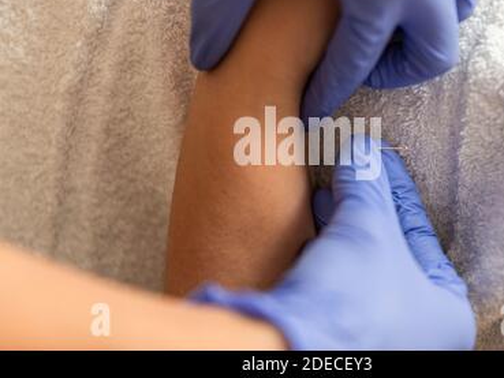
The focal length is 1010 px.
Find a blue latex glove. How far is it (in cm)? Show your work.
Position in the image: (365, 270)
Endpoints: (193, 298), (439, 249)
Apparent size = √((439 − 193)² + (298 − 249)²) = 251 px
Real size ≈ 13.0 cm
Distance = focal length × real size / apparent size = 1010 × 13.0 / 251 = 52.3 cm
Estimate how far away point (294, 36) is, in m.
0.56
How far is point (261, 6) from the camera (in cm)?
55.7
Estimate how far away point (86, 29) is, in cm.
61.7
